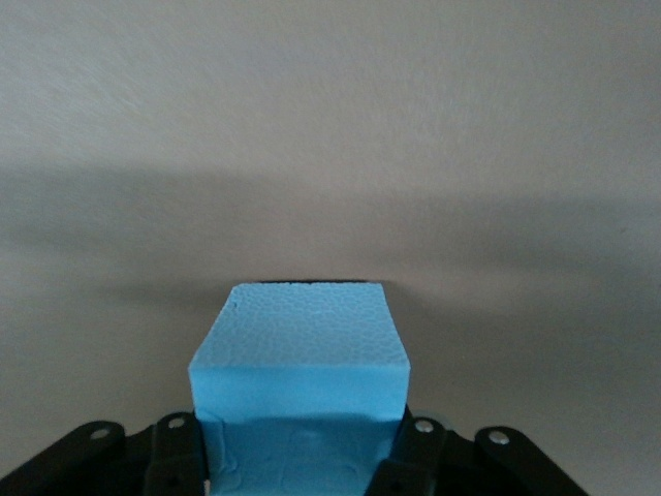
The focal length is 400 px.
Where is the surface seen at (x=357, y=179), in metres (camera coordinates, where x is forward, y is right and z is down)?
(0.148, 0.009, -0.027)

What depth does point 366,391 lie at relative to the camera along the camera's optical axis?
11.2 centimetres

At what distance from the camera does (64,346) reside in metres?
0.162

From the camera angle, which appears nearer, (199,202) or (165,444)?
(165,444)

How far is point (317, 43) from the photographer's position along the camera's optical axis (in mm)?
136

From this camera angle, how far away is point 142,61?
136 mm

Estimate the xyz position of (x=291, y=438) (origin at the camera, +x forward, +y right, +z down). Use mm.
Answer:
(115, -12, 54)

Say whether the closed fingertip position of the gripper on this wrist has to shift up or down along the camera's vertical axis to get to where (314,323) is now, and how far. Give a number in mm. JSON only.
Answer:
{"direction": "up", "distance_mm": 39}

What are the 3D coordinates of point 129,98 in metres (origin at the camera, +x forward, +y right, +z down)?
(0.138, -0.071, -0.053)

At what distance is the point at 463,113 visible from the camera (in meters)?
0.144

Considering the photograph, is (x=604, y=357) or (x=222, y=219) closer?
(x=222, y=219)

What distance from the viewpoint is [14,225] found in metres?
0.151

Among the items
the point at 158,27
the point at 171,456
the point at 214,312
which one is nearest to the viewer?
the point at 171,456

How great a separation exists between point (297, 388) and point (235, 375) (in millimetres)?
17

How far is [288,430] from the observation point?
114 mm

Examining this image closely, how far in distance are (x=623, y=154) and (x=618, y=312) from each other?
66mm

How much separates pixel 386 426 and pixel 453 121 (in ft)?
0.348

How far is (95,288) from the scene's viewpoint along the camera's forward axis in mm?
158

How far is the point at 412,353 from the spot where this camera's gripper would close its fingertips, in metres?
0.048

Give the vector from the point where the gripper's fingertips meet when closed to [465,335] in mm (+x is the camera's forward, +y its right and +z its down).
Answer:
(2, 65, -28)

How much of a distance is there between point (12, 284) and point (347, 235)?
0.434ft

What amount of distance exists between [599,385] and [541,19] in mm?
153

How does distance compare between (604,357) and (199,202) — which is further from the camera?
(604,357)

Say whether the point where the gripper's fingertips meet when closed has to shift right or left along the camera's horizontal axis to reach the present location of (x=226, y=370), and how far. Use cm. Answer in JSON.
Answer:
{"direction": "left", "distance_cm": 1.8}

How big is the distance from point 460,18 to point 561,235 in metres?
0.090

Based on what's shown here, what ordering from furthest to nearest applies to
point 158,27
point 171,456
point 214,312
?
point 214,312
point 158,27
point 171,456

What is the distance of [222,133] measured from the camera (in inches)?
5.58
